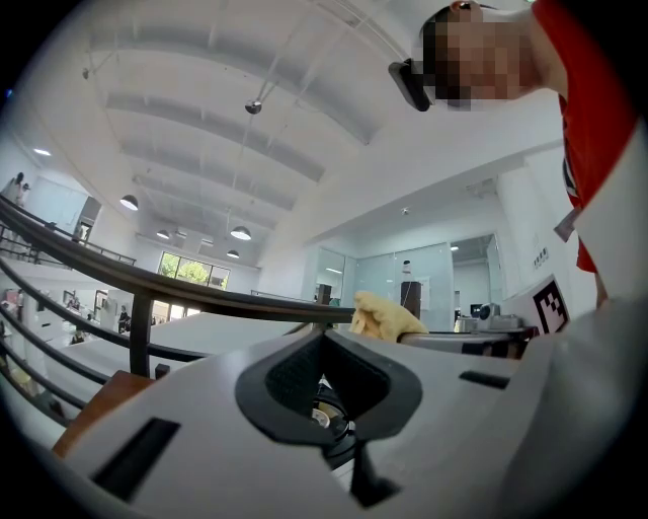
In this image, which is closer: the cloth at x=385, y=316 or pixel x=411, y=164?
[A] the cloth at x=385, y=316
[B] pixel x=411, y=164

[A] the cloth at x=385, y=316

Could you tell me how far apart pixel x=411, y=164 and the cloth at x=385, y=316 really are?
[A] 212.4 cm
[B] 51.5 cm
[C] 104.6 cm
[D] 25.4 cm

[A] 212.4 cm

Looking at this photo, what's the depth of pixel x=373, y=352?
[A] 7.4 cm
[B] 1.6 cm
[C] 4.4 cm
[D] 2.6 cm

[A] 7.4 cm

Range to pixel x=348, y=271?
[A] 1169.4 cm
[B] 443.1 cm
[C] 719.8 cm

[B] 443.1 cm

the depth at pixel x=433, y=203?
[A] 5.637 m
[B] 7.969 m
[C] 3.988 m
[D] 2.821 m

[D] 2.821 m

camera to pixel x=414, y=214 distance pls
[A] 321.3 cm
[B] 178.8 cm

[A] 321.3 cm

